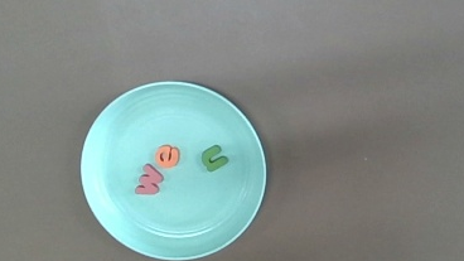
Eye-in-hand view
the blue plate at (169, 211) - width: 19.8 centimeters
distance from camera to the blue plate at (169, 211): 54.9 centimeters
